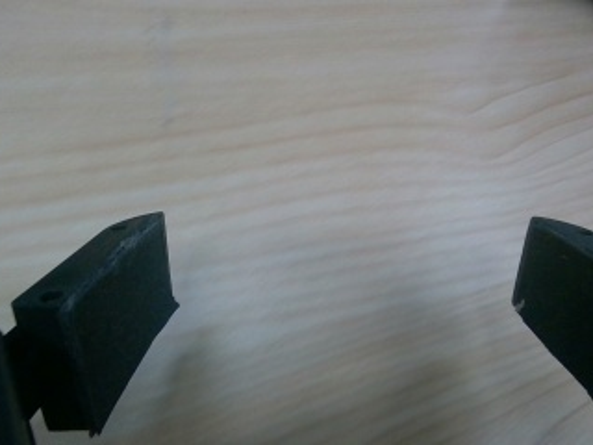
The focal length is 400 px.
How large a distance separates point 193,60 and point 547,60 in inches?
6.56

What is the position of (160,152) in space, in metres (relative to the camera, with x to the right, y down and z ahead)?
(-0.050, -0.025, 0.148)

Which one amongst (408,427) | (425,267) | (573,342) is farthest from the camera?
(425,267)

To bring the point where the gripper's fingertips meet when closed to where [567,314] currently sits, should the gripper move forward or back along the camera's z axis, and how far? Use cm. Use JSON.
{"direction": "back", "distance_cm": 3.7}

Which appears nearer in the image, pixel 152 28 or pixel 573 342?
pixel 573 342

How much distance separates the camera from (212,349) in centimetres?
11.2

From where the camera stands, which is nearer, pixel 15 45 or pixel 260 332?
pixel 260 332

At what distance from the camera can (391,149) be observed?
0.154 m

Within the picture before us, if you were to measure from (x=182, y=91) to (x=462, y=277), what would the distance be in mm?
128

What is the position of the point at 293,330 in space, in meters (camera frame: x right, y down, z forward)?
(-0.001, 0.031, 0.116)

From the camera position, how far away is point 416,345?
0.115m

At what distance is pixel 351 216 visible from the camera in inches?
5.42

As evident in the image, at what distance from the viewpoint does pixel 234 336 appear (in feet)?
0.376

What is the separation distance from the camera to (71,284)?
0.212ft

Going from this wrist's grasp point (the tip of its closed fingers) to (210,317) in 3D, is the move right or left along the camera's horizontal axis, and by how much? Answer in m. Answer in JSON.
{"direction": "left", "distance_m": 0.037}

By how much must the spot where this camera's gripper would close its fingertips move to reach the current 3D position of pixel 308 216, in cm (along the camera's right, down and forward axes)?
(-0.8, -1.0, 2.4)

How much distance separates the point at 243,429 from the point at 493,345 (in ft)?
0.244

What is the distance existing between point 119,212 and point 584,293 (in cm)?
12.9

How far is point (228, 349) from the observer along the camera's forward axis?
4.44 inches

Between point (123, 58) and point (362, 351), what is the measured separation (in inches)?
6.15

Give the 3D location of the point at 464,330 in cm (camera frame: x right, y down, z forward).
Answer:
(5.0, 3.2, 11.8)

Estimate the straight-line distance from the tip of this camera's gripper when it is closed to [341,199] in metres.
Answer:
0.032

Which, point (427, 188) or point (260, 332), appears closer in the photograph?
point (260, 332)

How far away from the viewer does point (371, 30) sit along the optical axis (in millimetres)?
196

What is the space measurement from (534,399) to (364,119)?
11.2 centimetres

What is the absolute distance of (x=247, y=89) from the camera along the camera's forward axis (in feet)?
0.552

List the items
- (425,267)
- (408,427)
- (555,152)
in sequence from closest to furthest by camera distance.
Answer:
1. (408,427)
2. (425,267)
3. (555,152)
